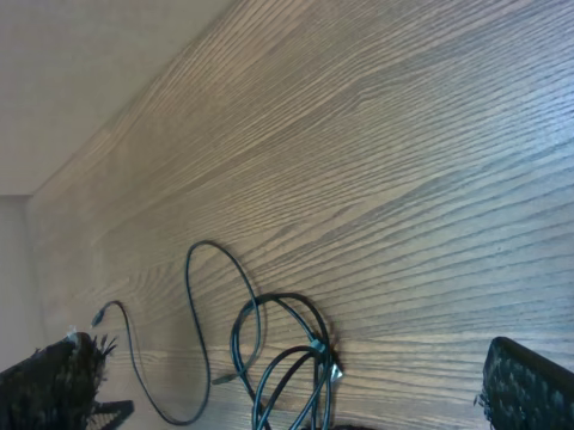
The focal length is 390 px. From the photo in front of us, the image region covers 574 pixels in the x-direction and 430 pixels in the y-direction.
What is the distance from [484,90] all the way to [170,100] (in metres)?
0.398

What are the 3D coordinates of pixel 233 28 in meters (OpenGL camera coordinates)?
(-0.059, 0.209, -0.432)

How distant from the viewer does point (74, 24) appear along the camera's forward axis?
1.363ft

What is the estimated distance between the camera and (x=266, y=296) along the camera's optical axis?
428 mm

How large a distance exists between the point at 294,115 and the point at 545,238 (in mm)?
240

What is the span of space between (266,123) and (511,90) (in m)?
0.232

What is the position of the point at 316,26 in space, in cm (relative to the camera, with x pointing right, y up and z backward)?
(2.7, 17.5, -35.8)

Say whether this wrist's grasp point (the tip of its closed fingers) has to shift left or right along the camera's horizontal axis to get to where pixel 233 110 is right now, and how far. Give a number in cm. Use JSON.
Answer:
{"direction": "left", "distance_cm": 6.3}

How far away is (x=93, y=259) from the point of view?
28.69 inches

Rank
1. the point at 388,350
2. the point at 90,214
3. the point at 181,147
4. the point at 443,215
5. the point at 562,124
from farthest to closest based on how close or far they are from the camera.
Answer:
the point at 90,214 > the point at 181,147 > the point at 388,350 > the point at 443,215 > the point at 562,124

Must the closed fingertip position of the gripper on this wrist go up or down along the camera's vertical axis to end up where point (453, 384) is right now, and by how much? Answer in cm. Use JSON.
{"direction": "down", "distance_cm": 9.8}

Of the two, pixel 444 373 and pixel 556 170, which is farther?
pixel 444 373

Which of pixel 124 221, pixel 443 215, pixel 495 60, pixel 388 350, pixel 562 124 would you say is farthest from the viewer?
pixel 124 221

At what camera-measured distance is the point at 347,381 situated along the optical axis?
1.206ft

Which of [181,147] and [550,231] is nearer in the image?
[550,231]

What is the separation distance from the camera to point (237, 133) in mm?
441

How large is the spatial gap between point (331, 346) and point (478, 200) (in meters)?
0.196

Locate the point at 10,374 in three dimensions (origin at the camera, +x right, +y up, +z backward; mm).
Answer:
(-50, -29, -72)

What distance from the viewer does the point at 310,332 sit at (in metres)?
0.386

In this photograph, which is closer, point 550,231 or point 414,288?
point 550,231

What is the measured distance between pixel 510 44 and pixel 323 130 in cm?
16.2

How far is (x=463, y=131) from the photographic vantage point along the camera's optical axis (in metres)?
0.280

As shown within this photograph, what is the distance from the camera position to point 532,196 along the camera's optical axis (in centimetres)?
25.3

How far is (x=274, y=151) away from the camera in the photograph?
405mm

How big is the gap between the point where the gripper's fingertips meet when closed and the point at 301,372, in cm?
33.6

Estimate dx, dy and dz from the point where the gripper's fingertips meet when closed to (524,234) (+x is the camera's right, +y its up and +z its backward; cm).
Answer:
(15.9, 2.1, -16.4)

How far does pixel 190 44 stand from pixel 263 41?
13.0 centimetres
